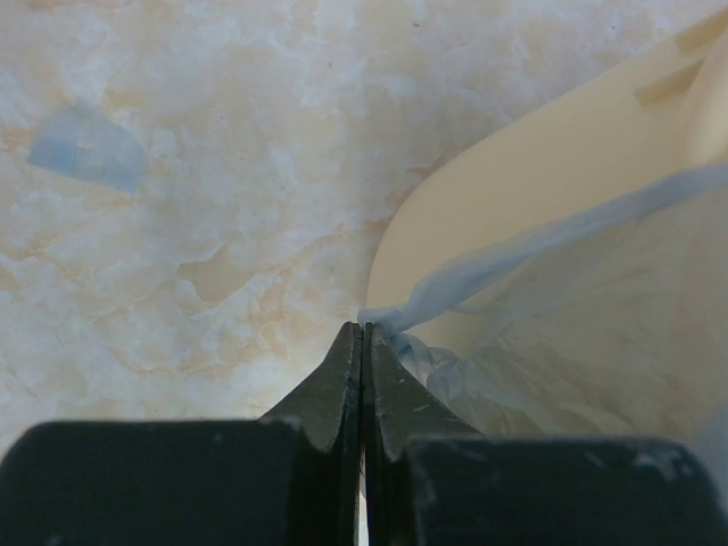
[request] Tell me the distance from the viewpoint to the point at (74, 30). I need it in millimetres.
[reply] 262 mm, roughly.
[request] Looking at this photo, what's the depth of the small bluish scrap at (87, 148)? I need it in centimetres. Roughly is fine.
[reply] 26 cm from the camera.
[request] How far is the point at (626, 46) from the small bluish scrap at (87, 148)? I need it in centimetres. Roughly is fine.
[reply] Approximately 37 cm.
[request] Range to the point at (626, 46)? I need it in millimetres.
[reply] It's about 356 mm away.
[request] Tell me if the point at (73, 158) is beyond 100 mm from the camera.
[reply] Yes
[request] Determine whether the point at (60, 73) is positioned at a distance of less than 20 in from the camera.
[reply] Yes
